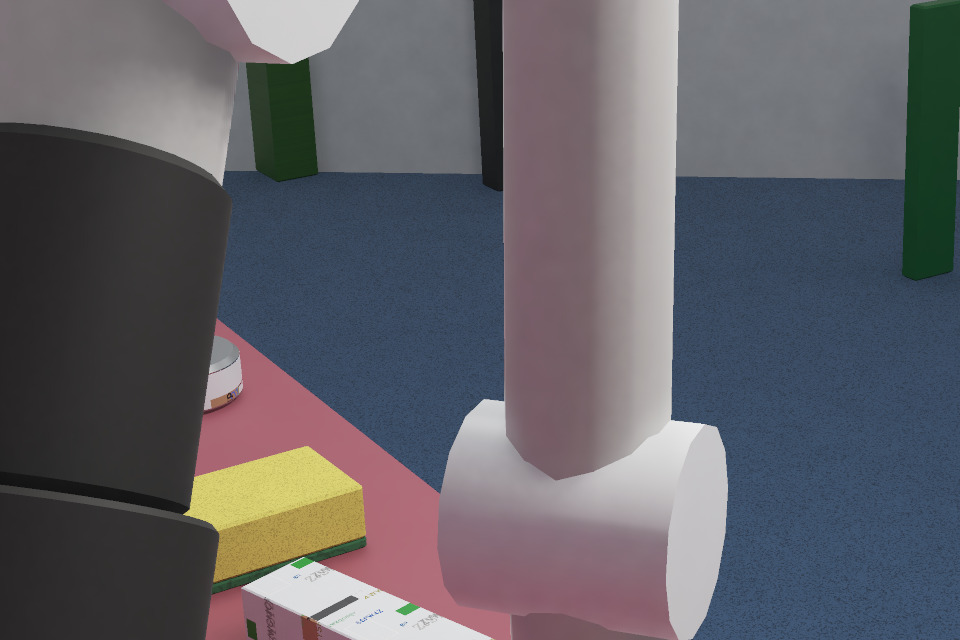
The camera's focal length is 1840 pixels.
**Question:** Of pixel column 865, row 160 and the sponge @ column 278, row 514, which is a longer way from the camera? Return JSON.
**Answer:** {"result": "pixel column 865, row 160"}

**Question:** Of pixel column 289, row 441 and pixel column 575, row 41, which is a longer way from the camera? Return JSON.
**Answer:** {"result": "pixel column 289, row 441"}

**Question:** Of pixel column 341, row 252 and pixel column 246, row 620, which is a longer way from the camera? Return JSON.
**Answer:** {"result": "pixel column 341, row 252"}

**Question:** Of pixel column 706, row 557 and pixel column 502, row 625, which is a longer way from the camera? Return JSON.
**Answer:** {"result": "pixel column 502, row 625"}

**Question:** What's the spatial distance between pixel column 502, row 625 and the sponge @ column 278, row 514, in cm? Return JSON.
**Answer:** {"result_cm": 15.0}

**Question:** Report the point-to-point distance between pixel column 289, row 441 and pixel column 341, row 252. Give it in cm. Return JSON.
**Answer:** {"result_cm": 238.6}

